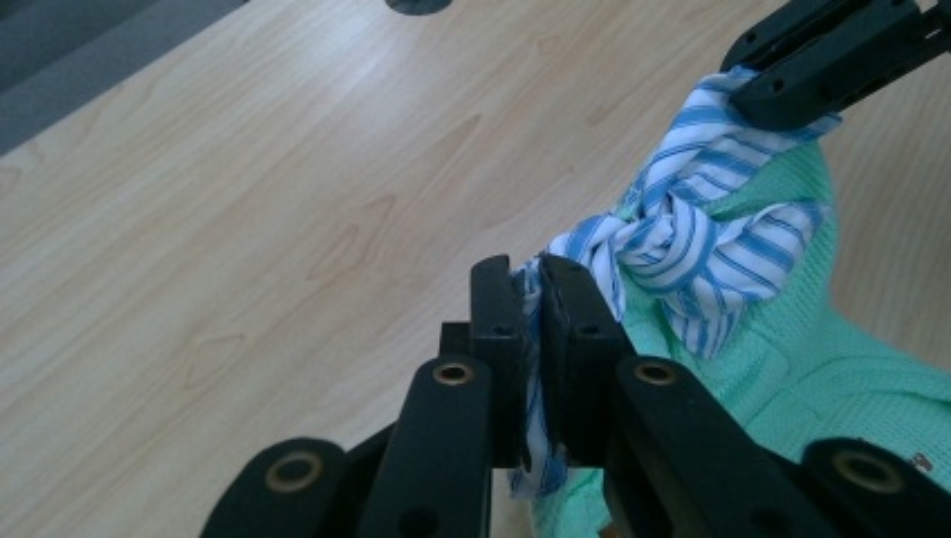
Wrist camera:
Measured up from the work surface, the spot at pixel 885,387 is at 1.6 centimeters.
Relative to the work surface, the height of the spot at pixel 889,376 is 1.6 centimeters.
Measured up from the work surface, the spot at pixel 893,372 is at 1.6 centimeters.
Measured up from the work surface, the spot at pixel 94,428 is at 0.0 centimeters.
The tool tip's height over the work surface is 10.6 centimeters.
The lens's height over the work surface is 21.1 centimeters.
